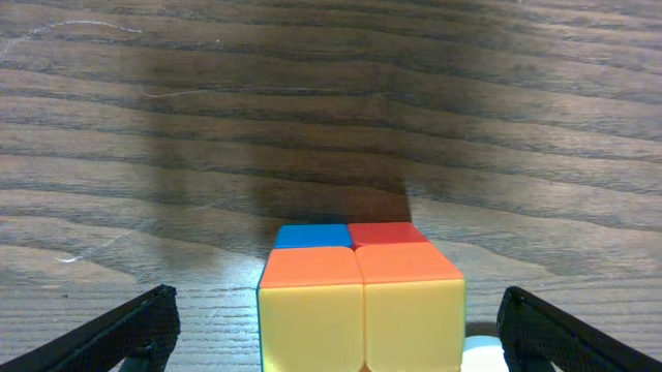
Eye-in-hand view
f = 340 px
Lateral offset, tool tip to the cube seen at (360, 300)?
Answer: right by 7 mm
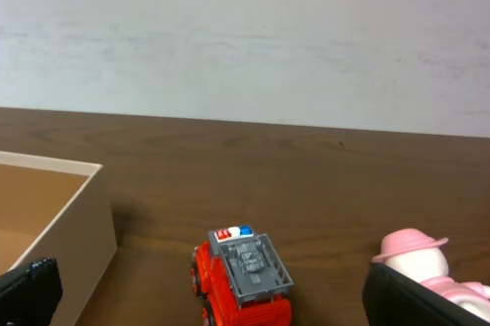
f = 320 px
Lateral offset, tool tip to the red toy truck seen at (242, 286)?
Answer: right by 23 mm
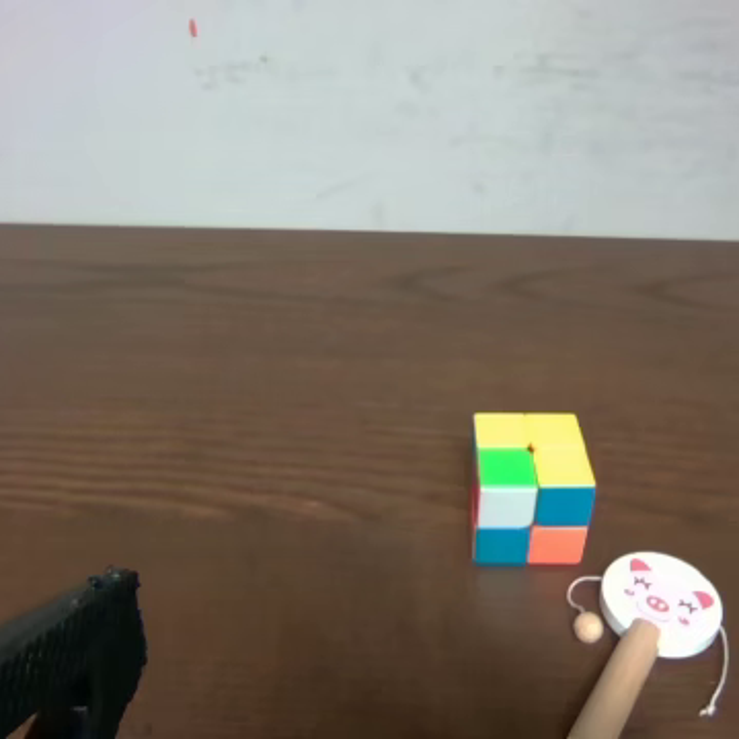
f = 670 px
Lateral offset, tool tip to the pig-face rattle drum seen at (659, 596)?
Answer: right by 87 mm
